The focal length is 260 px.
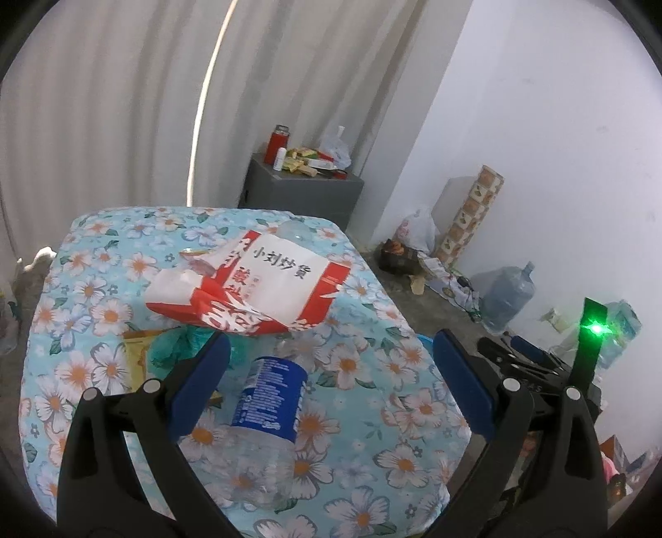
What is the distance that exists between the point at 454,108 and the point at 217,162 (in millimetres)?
1291

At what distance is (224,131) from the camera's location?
0.90 metres

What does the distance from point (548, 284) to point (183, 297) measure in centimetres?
177.4

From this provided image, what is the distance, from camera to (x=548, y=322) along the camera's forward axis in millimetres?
1174

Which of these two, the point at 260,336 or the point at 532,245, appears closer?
the point at 260,336

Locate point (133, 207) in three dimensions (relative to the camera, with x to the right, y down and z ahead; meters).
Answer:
(-0.421, -0.118, 0.408)

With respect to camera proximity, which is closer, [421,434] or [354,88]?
[421,434]

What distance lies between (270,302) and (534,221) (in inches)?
64.06

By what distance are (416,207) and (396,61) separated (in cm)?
95.9

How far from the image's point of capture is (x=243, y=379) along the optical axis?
0.25 metres

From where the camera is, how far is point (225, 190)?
110.6cm

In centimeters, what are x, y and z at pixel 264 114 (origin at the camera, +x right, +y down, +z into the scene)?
(-32.4, -70.8, 102.5)

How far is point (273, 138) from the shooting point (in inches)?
40.38

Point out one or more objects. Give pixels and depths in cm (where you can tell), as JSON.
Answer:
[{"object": "green wrapper", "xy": [174, 348], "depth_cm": 19.5}, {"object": "yellow packet", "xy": [137, 360], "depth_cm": 20.0}, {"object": "floral tablecloth", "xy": [372, 414], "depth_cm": 26.3}, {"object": "clear plastic Pepsi bottle", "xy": [265, 418]}]

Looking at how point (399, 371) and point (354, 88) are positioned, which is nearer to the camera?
point (399, 371)

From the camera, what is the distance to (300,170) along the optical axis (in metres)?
1.09

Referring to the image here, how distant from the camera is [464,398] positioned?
0.249ft

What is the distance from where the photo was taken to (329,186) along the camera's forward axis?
46.02 inches
